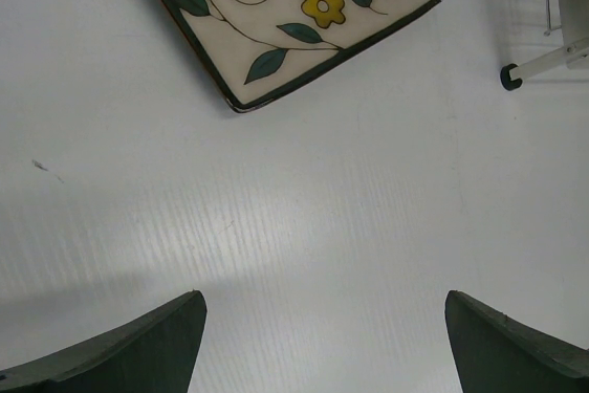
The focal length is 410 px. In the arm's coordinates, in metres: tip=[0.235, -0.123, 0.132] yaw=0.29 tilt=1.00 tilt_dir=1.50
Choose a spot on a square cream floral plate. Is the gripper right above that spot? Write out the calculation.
Square cream floral plate: at (264, 45)
Where the gripper would land: (233, 284)
Gap right in the image ≈ 0.015 m
Gap up in the image ≈ 0.149 m
Image right, in the arm's axes = (cos(yaw), sin(yaw)) = (cos(0.29), sin(0.29)) = (0.958, 0.286)
Image up, in the arm's axes = (-sin(yaw), cos(yaw)) = (-0.286, 0.958)
Move = gap right · image right + gap up · image up = 0.015 · (0.958, 0.286) + 0.149 · (-0.286, 0.958) = (-0.028, 0.147) m
New position = tip + move = (0.235, -0.123) + (-0.028, 0.147) = (0.207, 0.024) m
Distance to move = √((-0.028)² + 0.147²) = 0.150 m
Lined up (within 0.02 m)? 0.150 ≥ 0.02, so no
